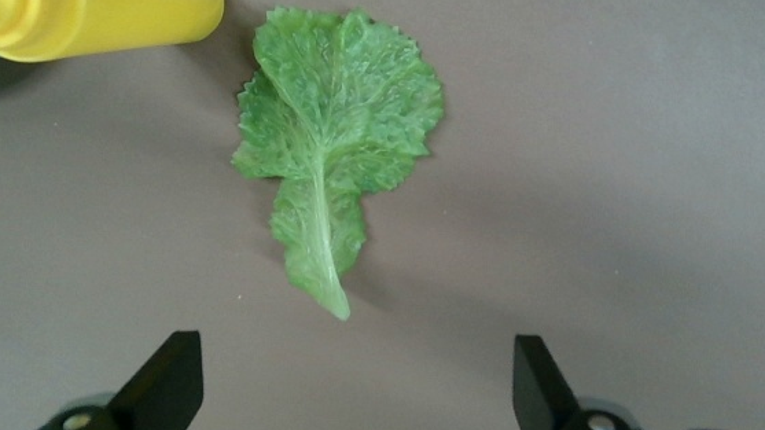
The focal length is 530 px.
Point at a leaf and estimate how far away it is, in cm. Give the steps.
Location: (341, 116)
Opposite edges: (273, 232), (376, 21)
Apparent span = sqrt((376 - 273)^2 + (232 - 21)^2) = 235 px
Actual span ≈ 13.6 cm
Distance from the camera = focal length * actual span / apparent span = 530 * 13.6 / 235 = 30.7 cm
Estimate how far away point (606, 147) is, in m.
0.319
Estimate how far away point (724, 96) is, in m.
0.310
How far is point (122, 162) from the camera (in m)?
0.330
